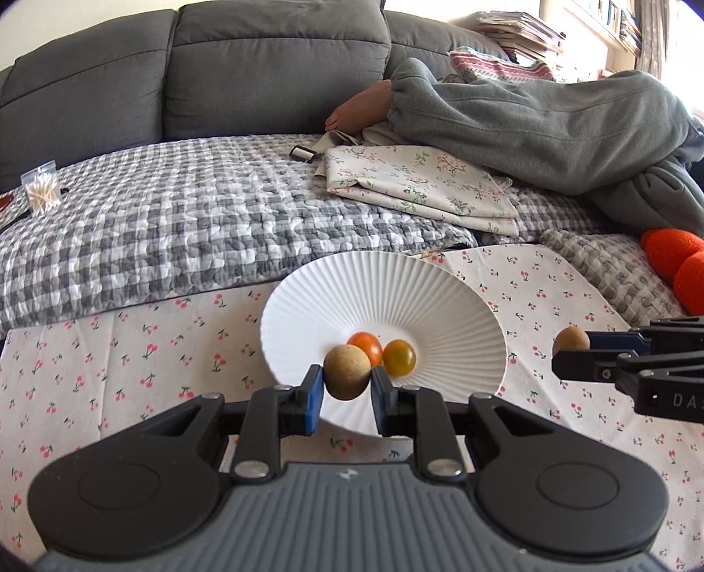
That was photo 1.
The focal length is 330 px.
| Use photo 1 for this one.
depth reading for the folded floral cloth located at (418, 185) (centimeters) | 47.8 |
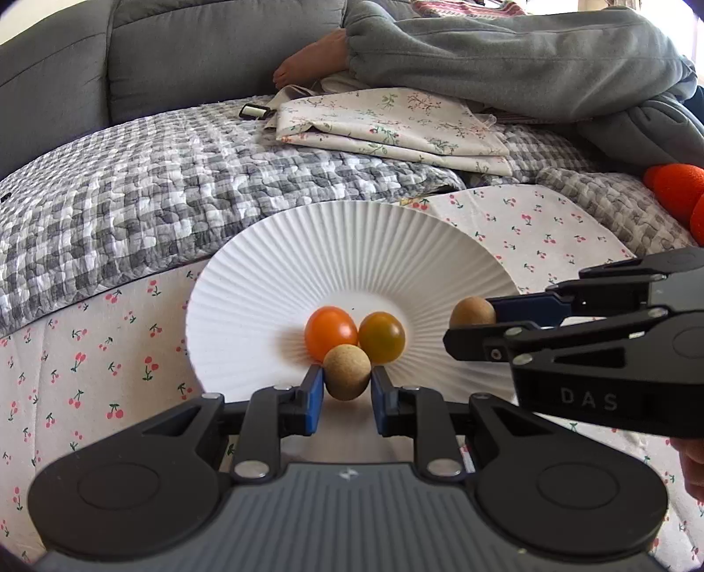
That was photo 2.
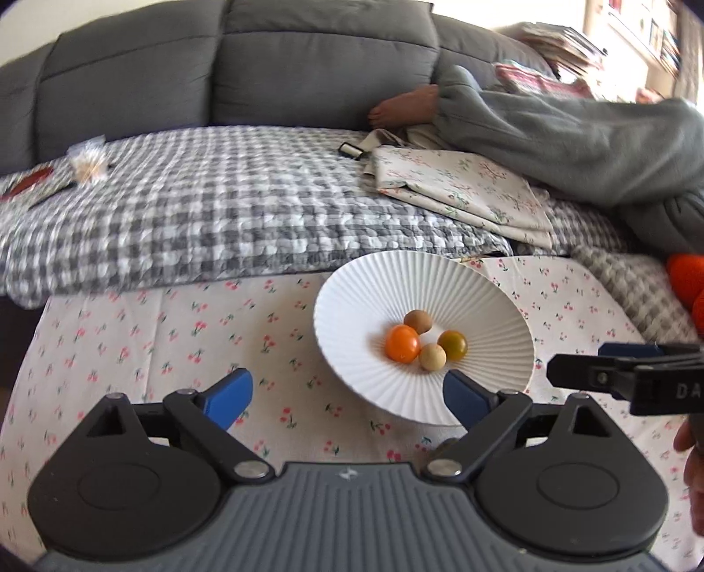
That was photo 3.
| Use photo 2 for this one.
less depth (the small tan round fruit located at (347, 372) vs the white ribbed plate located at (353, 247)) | small tan round fruit |
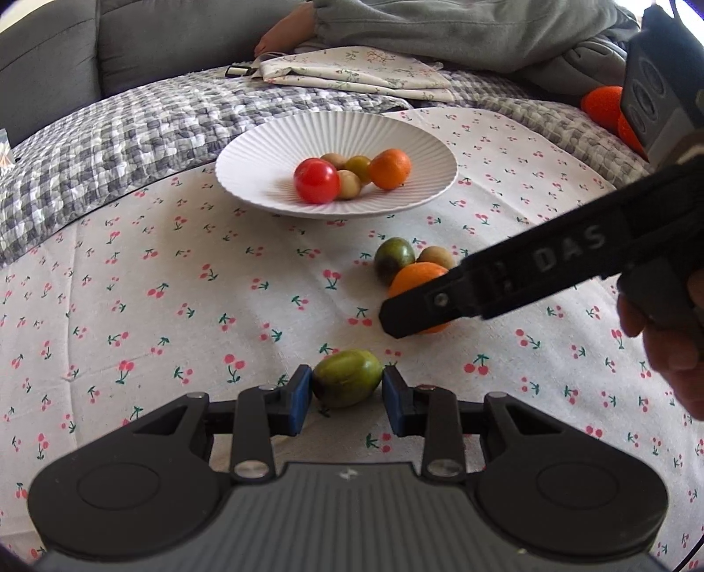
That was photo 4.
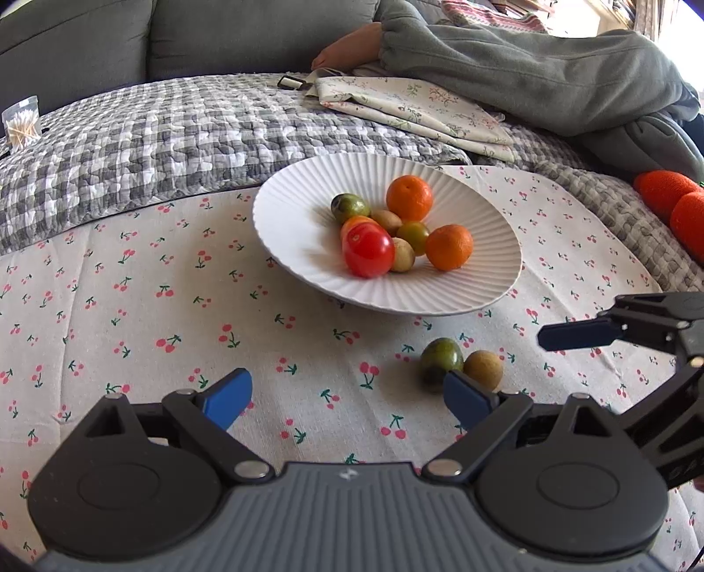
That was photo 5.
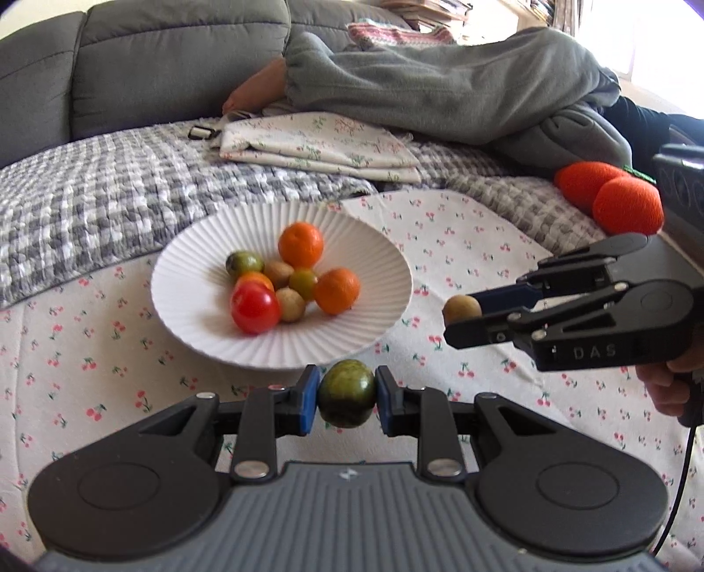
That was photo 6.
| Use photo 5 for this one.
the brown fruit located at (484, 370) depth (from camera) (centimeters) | 18.1 |
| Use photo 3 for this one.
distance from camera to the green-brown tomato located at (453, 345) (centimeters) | 29.7 |
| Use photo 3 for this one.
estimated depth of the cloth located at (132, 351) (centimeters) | 27.5 |
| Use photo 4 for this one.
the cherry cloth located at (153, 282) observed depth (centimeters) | 21.9 |
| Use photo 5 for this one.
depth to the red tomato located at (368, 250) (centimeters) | 21.0 |
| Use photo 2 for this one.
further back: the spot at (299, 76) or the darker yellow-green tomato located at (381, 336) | spot at (299, 76) |
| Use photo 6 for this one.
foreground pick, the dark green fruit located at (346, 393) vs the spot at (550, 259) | dark green fruit located at (346, 393) |
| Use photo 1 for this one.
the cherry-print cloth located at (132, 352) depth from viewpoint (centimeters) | 27.1 |
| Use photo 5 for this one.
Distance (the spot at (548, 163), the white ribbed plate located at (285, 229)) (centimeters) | 46.9 |
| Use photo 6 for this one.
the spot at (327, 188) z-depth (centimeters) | 41.5 |
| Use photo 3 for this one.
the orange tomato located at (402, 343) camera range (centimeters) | 29.0 |
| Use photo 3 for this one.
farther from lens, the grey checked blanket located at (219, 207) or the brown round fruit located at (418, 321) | grey checked blanket |
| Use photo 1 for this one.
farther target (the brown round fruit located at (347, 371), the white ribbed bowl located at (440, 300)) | white ribbed bowl |
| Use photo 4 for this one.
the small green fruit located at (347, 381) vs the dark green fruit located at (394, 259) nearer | small green fruit |
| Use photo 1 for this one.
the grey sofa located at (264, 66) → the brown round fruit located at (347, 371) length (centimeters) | 79.7 |
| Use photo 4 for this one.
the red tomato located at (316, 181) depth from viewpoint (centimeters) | 23.4 |
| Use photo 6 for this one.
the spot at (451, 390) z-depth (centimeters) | 23.1 |
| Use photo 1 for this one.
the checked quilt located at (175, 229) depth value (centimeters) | 33.9 |
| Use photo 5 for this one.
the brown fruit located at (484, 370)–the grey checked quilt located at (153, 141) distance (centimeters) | 37.3 |
